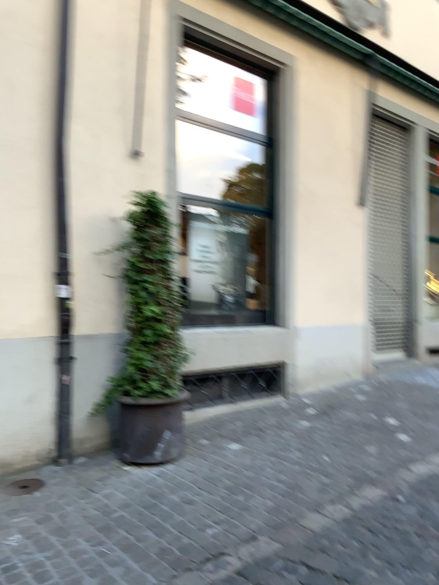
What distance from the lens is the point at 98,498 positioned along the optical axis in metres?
3.13

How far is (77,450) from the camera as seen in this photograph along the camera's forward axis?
396cm

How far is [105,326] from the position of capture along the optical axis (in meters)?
4.22

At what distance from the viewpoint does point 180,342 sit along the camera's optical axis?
4801mm

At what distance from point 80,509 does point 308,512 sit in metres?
1.39

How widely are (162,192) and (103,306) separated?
126 centimetres

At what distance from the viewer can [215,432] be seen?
167 inches

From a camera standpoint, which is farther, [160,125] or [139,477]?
[160,125]

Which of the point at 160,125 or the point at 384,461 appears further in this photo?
the point at 160,125

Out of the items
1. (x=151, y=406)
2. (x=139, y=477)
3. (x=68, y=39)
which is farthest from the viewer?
(x=68, y=39)

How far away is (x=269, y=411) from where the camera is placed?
4.77m

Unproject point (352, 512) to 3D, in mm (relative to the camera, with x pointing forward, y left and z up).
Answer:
(2828, -777, -1314)

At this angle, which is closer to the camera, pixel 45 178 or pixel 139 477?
pixel 139 477

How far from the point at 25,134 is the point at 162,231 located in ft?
4.26

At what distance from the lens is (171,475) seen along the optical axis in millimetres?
3428

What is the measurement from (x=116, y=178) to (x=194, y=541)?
302 cm

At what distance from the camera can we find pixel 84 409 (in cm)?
402

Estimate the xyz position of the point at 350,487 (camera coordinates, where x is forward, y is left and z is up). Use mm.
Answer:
(3152, -851, -1302)

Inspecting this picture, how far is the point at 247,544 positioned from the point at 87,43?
4032mm

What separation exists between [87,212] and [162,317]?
1110mm

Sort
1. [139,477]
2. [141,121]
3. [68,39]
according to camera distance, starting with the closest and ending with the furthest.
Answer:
[139,477] → [68,39] → [141,121]

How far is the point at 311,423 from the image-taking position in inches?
173

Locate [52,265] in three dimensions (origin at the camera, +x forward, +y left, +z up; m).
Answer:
(3.94, 1.35, 0.17)
